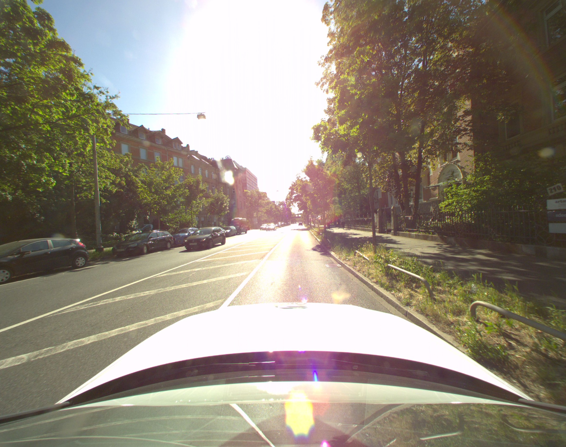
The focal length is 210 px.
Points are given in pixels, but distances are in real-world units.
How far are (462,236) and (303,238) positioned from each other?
12.7 metres

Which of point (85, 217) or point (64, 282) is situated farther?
point (85, 217)

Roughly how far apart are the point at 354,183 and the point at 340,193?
21.9 metres

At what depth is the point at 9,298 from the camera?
17.2 ft

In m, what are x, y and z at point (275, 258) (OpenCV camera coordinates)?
(-0.51, 1.56, 9.30)

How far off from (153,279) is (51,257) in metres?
6.19

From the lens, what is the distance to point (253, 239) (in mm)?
21228

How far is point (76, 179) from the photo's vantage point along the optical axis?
1421 cm

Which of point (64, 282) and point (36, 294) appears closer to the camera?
point (36, 294)

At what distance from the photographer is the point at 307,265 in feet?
25.8

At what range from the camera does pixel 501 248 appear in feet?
21.7

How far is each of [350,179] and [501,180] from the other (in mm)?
25492

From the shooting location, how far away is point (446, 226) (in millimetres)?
9893

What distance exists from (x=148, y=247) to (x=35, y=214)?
8.45m

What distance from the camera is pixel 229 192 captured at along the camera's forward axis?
5973 cm

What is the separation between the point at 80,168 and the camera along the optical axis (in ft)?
49.0

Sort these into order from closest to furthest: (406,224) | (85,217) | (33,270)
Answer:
(33,270), (406,224), (85,217)

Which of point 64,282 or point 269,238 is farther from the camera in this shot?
point 269,238

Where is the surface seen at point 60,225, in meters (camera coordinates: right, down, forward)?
(-16.82, 0.26, 15.75)

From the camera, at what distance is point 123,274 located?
7.20m

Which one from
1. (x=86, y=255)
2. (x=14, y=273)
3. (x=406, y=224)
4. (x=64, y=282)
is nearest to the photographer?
(x=64, y=282)

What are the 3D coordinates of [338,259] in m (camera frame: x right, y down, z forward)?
(2.04, 1.46, 8.40)

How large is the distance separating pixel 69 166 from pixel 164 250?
7162 millimetres
